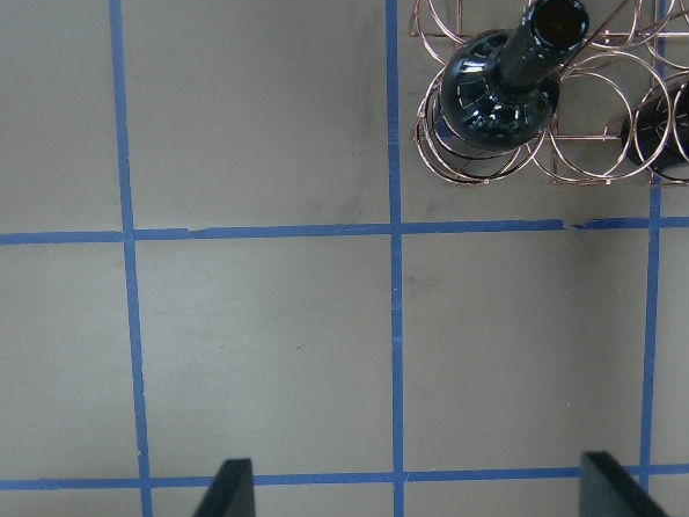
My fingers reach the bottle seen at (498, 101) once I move 0.058 meters right, 0.139 meters up and 0.152 meters forward.
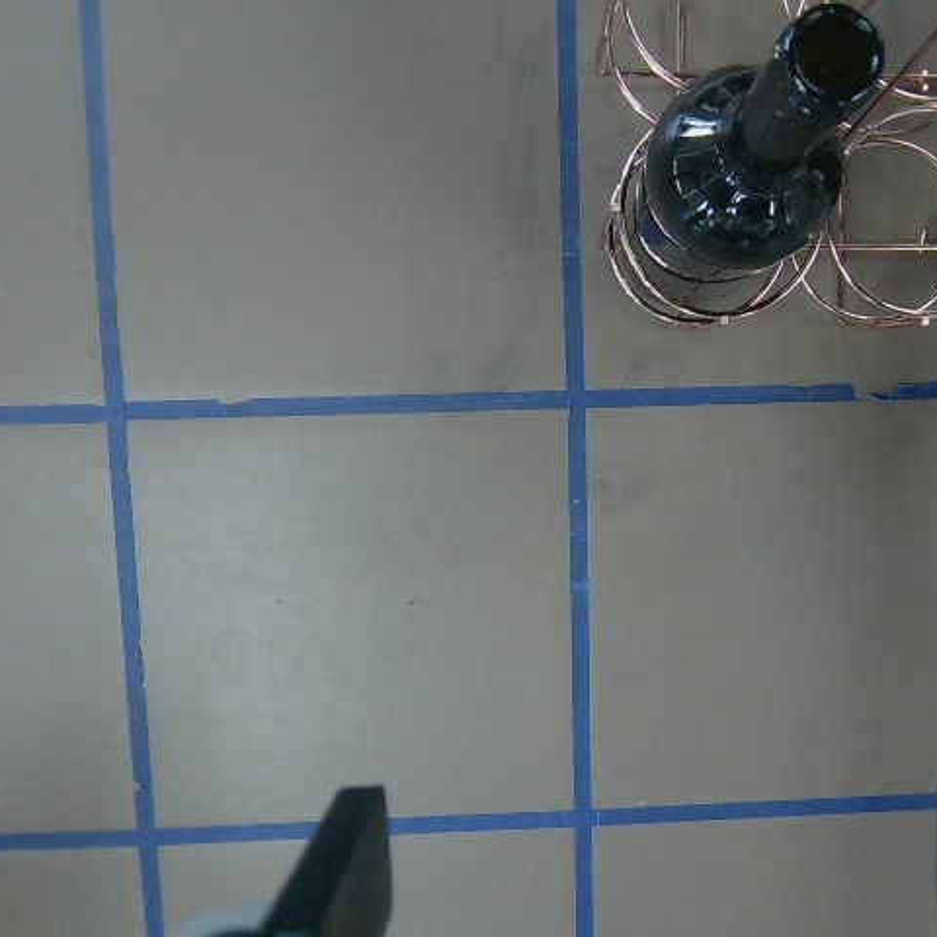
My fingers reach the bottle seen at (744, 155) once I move 0.037 meters right, 0.146 meters up and 0.141 meters forward.
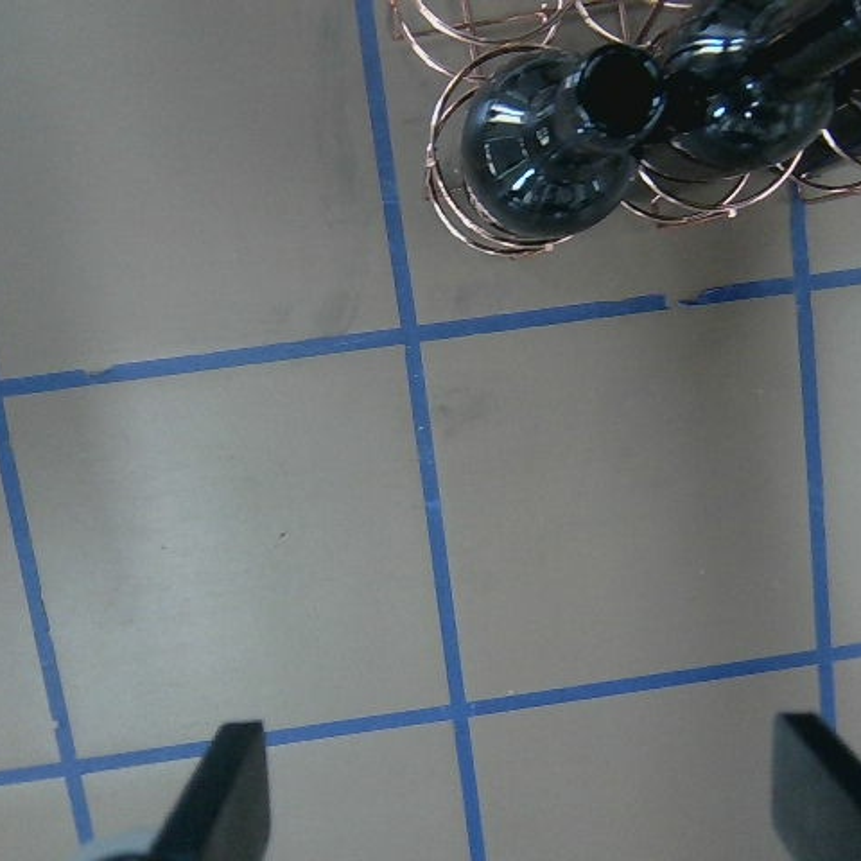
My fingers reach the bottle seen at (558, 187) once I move 0.029 meters right, 0.138 meters up and 0.176 meters forward.
